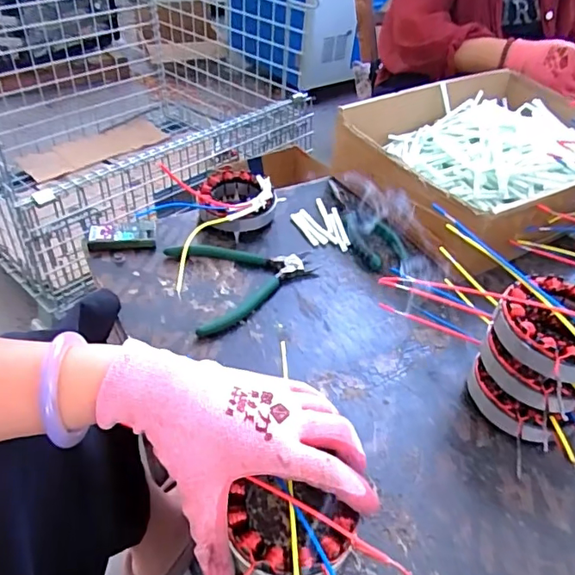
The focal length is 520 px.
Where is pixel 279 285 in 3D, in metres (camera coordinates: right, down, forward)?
(-0.008, -0.002, 0.510)

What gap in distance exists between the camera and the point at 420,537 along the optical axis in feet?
1.143

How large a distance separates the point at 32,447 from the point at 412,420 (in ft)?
0.912

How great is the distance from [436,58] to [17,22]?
1218 mm

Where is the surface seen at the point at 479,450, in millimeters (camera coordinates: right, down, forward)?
(149, 126, 401)

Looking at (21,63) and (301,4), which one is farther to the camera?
(21,63)

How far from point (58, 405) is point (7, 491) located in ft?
0.256

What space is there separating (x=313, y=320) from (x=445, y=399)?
0.441ft

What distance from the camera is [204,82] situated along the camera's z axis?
5.666ft

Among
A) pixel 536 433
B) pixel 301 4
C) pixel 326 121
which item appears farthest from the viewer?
pixel 326 121

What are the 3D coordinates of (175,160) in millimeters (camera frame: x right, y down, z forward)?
(-243, -274, 1117)

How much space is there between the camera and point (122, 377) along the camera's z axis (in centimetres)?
29.5

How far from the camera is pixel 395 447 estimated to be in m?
0.395

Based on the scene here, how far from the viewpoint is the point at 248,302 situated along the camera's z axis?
0.488 meters

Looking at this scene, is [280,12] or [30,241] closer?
[30,241]

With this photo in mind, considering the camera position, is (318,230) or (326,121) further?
(326,121)

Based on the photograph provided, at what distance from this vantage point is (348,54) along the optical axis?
2055 millimetres

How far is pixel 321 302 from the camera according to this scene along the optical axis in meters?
0.501

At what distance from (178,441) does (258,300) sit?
8.40 inches

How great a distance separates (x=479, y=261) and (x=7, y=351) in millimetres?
445

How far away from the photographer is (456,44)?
889 mm

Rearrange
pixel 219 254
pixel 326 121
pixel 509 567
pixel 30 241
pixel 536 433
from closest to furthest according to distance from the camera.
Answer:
pixel 509 567
pixel 536 433
pixel 219 254
pixel 30 241
pixel 326 121

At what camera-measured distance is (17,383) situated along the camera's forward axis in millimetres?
306
